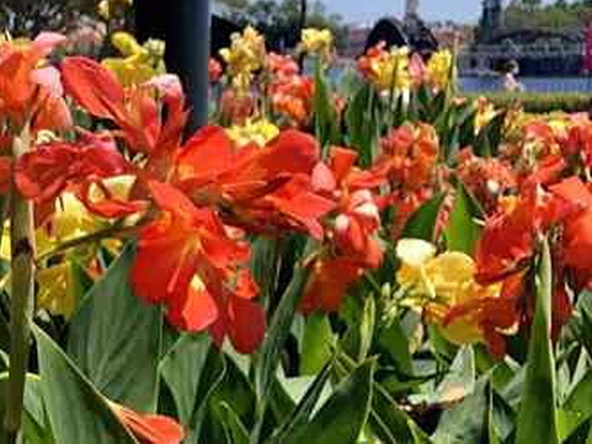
Q1. What does the yellow canna flower at (441, 286) measure lengthwise, in meters? Round it. Digits only.
A1. 0.1

